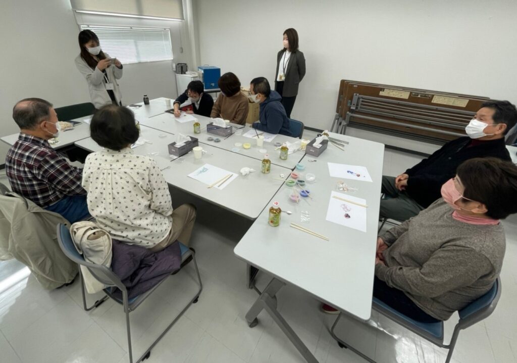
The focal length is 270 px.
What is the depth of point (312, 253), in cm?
113.0
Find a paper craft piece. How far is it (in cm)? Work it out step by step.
Pixel: (212, 175)
Edges: (189, 174), (236, 177)
Apparent size = √((236 − 189)² + (177 − 174)²) = 47 px
Actual size ≈ 28.7 cm
Depth = focal length × actual size / apparent size = 270 × 28.7 / 47 = 164.9 cm
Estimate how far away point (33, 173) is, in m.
1.344
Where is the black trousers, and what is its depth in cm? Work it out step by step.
Pixel: (400, 302)
Edges: (373, 284), (436, 322)
Apparent size = √((436 − 373)² + (322 − 284)²) = 74 px
Actual size ≈ 32.2 cm
Depth = focal length × actual size / apparent size = 270 × 32.2 / 74 = 117.5 cm
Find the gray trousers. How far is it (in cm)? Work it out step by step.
Pixel: (397, 201)
Edges: (382, 175), (410, 217)
Apparent size = √((410 − 382)² + (217 − 175)²) = 50 px
Actual size ≈ 32.0 cm
Depth = focal length × actual size / apparent size = 270 × 32.0 / 50 = 172.8 cm
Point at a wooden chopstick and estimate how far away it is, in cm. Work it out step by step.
Pixel: (350, 201)
Edges: (331, 195), (367, 207)
Apparent size = √((367 − 331)² + (207 − 195)²) = 38 px
Actual size ≈ 19.6 cm
Depth = focal length × actual size / apparent size = 270 × 19.6 / 38 = 139.3 cm
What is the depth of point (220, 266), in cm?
178.3
